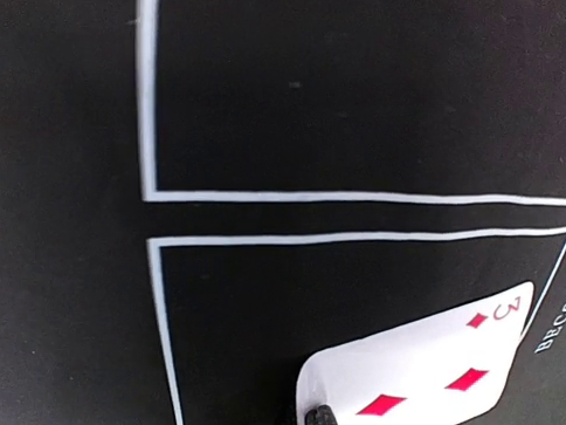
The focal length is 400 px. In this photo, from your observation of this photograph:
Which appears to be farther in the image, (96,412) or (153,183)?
(96,412)

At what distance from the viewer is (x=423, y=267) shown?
72mm

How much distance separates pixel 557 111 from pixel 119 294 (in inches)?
3.43

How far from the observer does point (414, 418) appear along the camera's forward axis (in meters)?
0.099

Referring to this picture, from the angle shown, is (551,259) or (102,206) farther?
(551,259)

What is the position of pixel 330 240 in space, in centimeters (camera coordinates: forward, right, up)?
(6.5, 0.8, -0.5)

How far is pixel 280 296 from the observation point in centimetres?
6.9

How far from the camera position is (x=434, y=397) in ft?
0.314

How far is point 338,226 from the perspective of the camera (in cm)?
6.5

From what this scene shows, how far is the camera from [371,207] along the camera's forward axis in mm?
64

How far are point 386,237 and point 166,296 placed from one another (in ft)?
0.129

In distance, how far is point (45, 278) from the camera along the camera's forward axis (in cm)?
6.0

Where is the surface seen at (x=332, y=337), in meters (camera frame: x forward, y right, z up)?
(0.076, 0.010, -0.025)

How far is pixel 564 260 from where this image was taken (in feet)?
0.271

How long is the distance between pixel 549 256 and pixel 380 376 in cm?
4.9

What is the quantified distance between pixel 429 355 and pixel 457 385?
2.3 cm

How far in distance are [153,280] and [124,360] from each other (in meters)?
0.022

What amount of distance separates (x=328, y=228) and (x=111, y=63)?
0.041 metres

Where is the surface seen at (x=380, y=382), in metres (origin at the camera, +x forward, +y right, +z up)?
(0.086, 0.023, -0.040)

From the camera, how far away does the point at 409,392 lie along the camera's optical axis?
0.300ft

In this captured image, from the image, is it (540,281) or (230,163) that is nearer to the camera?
(230,163)
